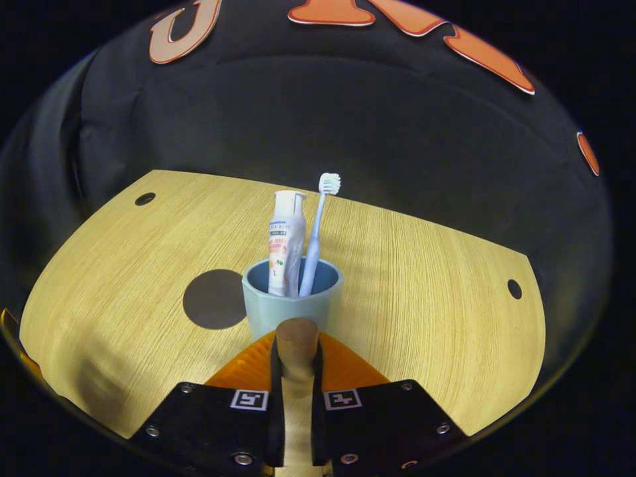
Question: I'm trying to figure out if the surface at (448, 336) or the cup @ (293, 307) is closer to the camera. Which? Reply in plain English.
Answer: The nearer one is the cup @ (293, 307).

Question: The surface at (386, 228) is how far from the camera? (in millimetres) Reply in plain English.
Answer: It's about 321 millimeters away.

Question: Which one is more distant from the lens: the surface at (222, 245) or the surface at (230, 318)? Reply in plain English.
Answer: The surface at (222, 245).

Question: am i right that the surface at (453, 312) is further from camera than the surface at (340, 189)
Answer: No.

Question: Let me know the depth of the surface at (167, 269). (in millimetres) Reply in plain English.
Answer: 218 millimeters from the camera.

Question: From the surface at (230, 318), how far is the cup @ (293, 307)? (in millimetres) Reply in plain English.
Answer: 110 millimeters

Question: How far is the surface at (386, 228) located from the surface at (453, 312)? (in millimetres) Reply in plain English.
Answer: My estimate is 174 millimeters.

